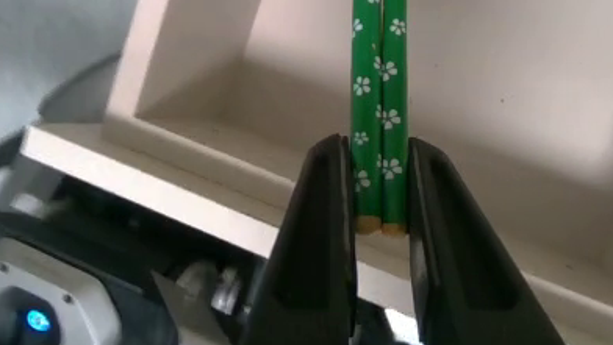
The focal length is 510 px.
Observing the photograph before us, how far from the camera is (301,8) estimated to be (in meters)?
0.417

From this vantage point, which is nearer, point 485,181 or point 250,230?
point 250,230

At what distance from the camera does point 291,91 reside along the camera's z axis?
1.396ft

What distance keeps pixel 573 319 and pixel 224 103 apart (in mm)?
301

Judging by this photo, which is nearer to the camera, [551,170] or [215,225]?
[215,225]

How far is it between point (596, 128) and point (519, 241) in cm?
10.8

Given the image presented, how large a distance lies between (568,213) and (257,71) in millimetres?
277

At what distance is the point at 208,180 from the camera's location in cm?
30.1

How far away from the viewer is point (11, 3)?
2.998 ft

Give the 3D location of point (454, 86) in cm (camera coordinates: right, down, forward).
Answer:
(11.9, -7.0, 40.7)

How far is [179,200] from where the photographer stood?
27.0cm

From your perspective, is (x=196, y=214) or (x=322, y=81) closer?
(x=196, y=214)

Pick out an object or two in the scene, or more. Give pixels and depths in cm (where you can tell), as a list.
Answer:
- chopsticks (379, 28)
- open drawer (216, 14): 36.5 cm

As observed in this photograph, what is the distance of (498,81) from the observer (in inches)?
15.80

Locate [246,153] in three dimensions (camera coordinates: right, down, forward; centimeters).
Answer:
(-3.9, -1.2, 33.2)

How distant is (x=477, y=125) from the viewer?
1.326 ft

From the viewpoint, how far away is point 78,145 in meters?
0.279

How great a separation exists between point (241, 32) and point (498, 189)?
240mm
